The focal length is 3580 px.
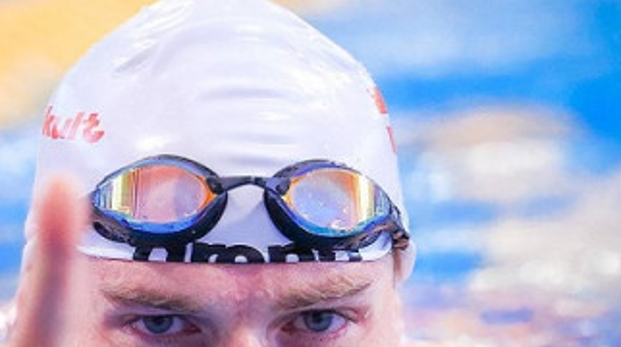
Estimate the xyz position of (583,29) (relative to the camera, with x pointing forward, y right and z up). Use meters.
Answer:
(16.03, 1.22, 0.64)

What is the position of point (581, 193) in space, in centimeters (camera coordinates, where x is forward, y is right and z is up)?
(1113, 84, -6)

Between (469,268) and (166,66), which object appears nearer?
(166,66)

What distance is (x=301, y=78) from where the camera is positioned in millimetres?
5588

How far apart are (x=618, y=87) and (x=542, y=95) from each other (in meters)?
0.37

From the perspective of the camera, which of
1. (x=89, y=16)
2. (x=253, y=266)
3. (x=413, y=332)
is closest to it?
(x=253, y=266)

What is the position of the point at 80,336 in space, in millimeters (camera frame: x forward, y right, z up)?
(5168, -333, -236)

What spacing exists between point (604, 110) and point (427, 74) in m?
1.39

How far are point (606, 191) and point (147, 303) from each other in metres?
6.29

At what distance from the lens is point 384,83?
1432cm

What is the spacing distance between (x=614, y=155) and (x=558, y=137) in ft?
1.58

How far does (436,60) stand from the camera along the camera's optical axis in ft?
49.5

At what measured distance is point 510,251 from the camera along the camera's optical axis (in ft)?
32.1

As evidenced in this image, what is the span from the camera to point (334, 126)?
5.54 metres

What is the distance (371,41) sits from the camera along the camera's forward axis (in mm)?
15781

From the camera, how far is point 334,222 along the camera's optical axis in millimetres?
5218

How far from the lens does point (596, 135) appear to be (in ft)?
41.6

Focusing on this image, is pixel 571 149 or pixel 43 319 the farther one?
pixel 571 149

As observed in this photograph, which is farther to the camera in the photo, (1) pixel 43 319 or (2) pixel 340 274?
(2) pixel 340 274

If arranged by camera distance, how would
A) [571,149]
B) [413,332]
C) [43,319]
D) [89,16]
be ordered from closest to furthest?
[43,319], [413,332], [571,149], [89,16]

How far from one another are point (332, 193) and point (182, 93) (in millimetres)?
302

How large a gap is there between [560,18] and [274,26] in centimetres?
1082

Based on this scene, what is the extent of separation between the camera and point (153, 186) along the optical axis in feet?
17.0
